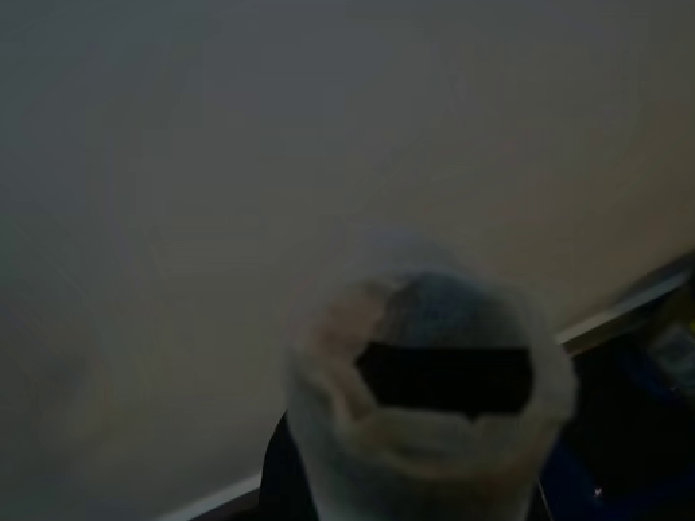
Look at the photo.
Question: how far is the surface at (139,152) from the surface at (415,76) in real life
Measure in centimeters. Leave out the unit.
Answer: 12.1

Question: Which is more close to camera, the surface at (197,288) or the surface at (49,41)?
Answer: surface at (49,41)

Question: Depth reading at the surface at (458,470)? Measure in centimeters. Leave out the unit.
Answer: 9.3

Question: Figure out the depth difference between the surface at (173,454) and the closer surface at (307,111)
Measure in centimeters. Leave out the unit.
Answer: 18.1

